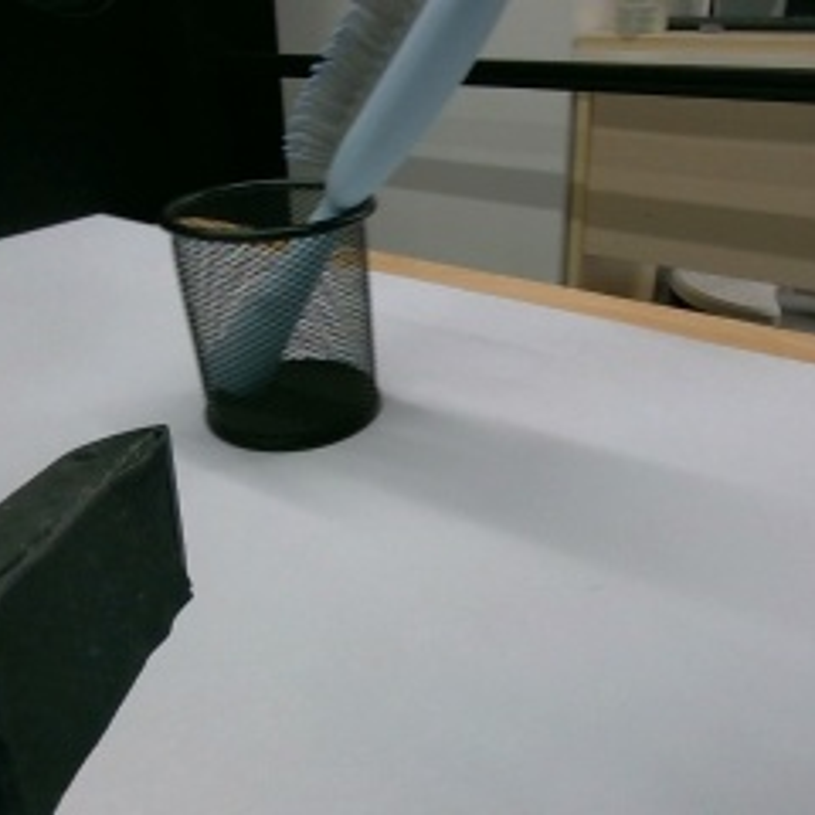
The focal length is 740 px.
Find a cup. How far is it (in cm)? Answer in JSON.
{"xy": [273, 266], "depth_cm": 28.0}
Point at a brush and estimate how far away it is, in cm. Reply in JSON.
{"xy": [371, 151], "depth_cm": 26.0}
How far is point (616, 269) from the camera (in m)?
1.761
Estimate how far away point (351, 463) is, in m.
0.310
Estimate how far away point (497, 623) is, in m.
0.230
